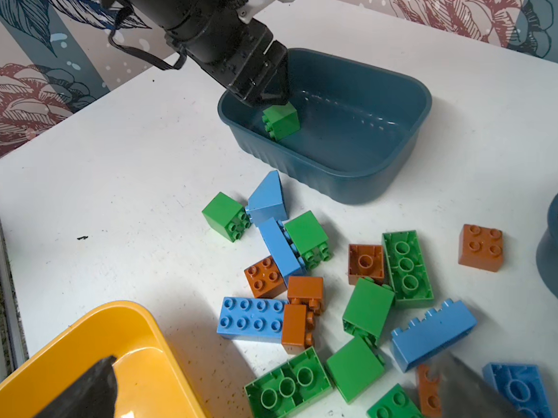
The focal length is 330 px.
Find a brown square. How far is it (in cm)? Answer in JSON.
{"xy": [364, 256], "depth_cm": 30.9}
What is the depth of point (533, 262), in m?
0.295
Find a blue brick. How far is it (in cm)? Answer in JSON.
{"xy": [432, 332], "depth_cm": 24.9}
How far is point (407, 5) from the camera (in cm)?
58.1
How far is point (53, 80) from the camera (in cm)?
63.3
